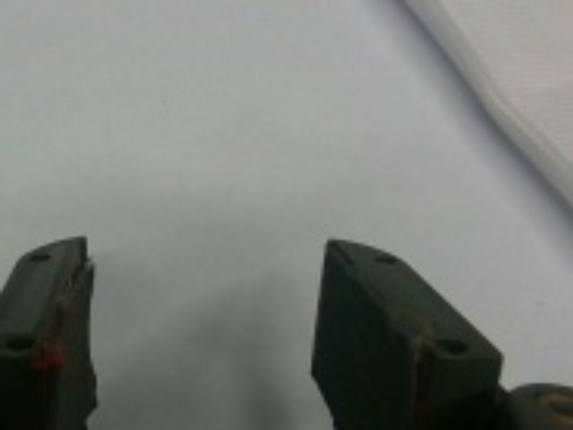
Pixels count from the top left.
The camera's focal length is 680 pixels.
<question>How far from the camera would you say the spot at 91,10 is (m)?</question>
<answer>0.155</answer>
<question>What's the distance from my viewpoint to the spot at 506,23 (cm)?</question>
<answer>17.3</answer>
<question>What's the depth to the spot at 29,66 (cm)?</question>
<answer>14.4</answer>
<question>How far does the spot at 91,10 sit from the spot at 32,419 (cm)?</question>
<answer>11.3</answer>
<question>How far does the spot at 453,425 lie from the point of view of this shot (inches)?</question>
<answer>3.0</answer>
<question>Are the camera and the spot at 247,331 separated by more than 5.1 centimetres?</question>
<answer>yep</answer>
